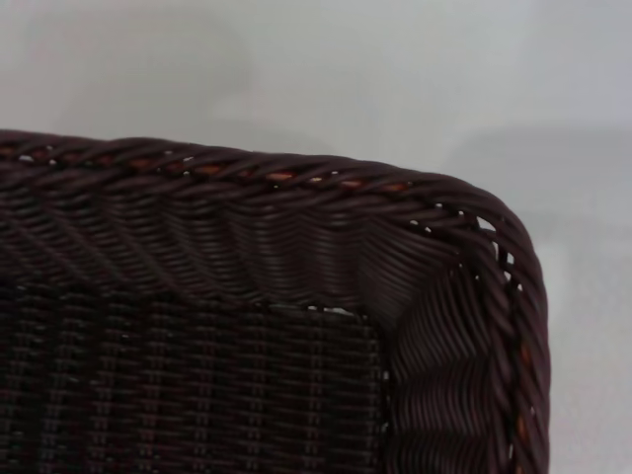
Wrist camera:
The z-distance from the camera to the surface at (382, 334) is 28.4 centimetres.
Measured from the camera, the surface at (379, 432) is 27.4 centimetres away.
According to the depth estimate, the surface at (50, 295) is 29.4 centimetres from the camera.
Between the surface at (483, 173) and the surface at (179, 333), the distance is 17.1 centimetres.
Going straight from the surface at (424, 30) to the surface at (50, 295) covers 23.7 centimetres.
